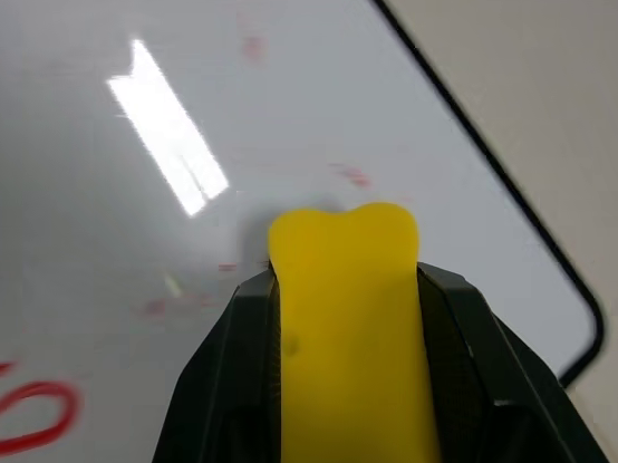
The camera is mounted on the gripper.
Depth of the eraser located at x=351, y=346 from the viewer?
Estimated at 3.4 inches.
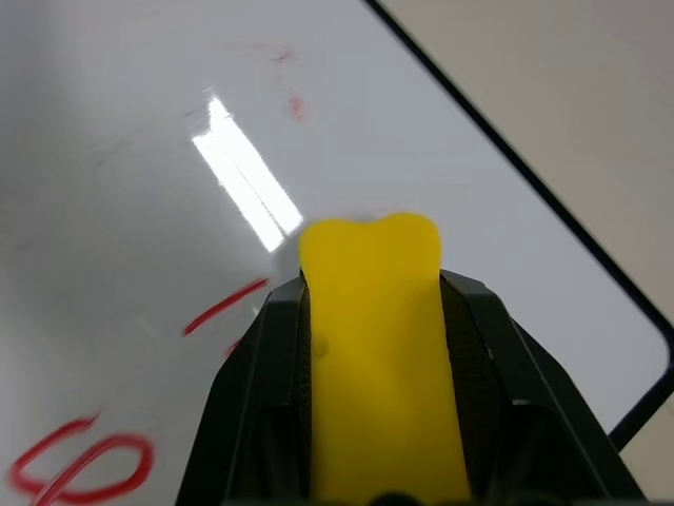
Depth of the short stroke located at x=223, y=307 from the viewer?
Estimated at 4.5 inches.
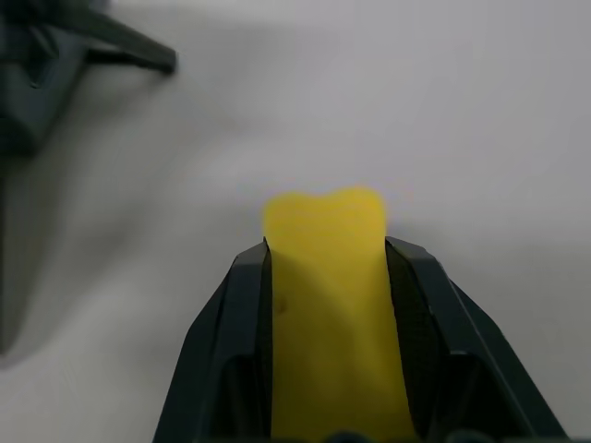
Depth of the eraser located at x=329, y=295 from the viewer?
Estimated at 3.4 inches.
